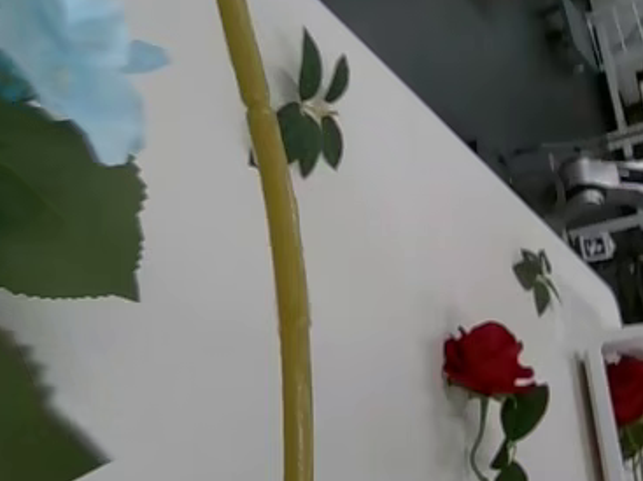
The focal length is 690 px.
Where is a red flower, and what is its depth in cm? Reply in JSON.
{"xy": [487, 361], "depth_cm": 63.4}
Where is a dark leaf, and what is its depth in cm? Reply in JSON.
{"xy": [310, 69], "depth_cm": 56.8}
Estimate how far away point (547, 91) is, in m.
4.859
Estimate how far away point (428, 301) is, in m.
0.673
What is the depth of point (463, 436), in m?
0.661
